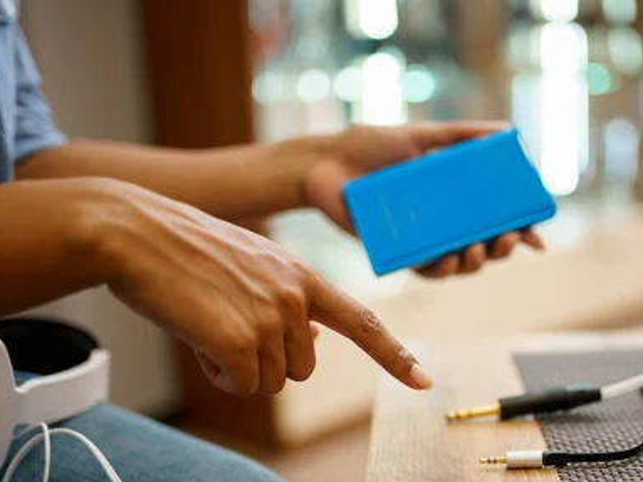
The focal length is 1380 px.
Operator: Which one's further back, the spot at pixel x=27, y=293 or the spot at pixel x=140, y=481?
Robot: The spot at pixel x=140, y=481 is the more distant one.
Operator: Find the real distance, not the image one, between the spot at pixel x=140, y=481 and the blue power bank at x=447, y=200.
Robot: Roughly 0.270 m.
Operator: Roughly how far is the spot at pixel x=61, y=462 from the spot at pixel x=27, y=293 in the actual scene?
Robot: Just about 0.194 m.
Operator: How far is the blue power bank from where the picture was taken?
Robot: Roughly 0.915 m from the viewpoint.
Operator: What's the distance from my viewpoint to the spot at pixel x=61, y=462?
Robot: The spot at pixel x=61, y=462 sits about 0.836 m away.
